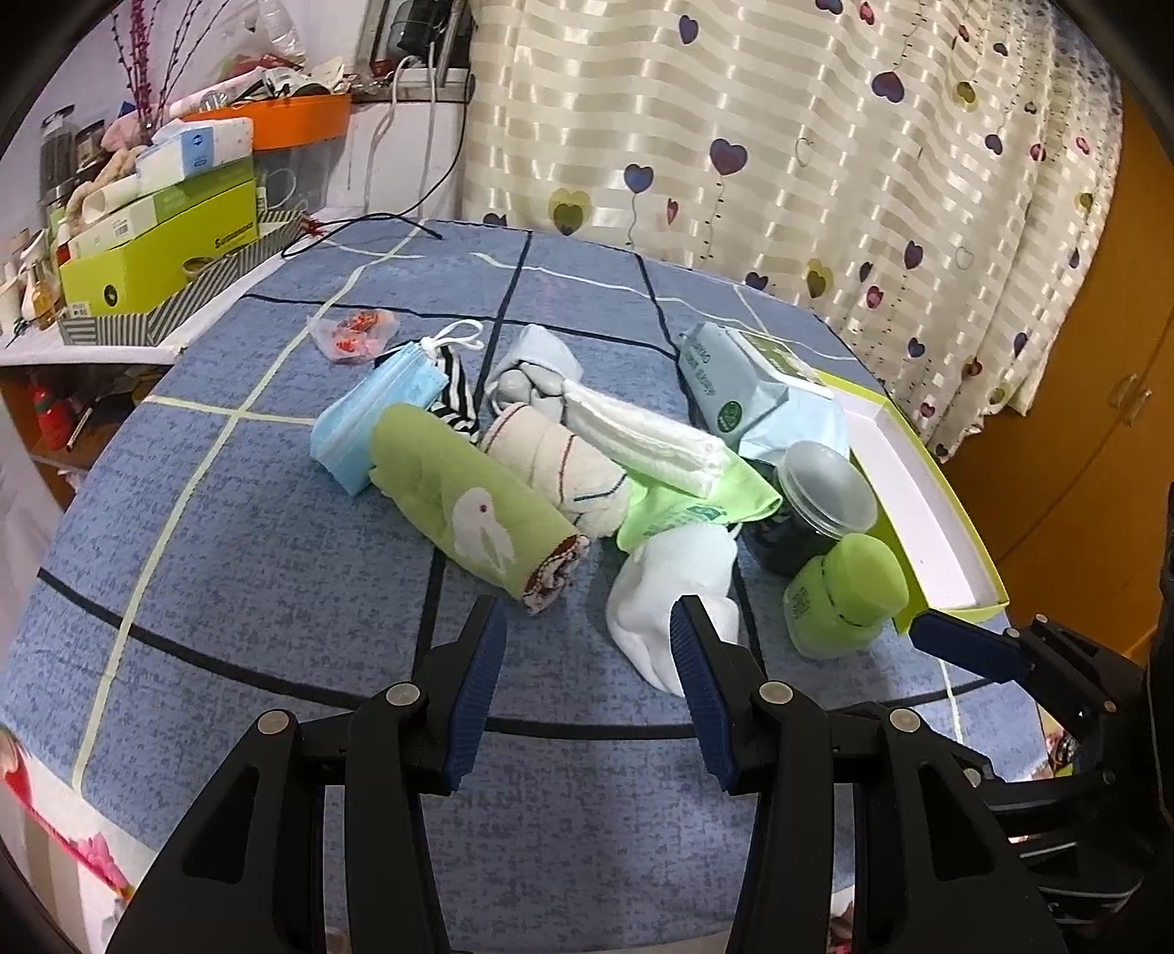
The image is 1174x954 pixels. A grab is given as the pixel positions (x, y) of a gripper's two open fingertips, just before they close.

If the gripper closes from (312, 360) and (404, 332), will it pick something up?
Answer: Yes

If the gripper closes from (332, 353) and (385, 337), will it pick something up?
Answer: No

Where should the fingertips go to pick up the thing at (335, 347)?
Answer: [[301, 341], [406, 342]]

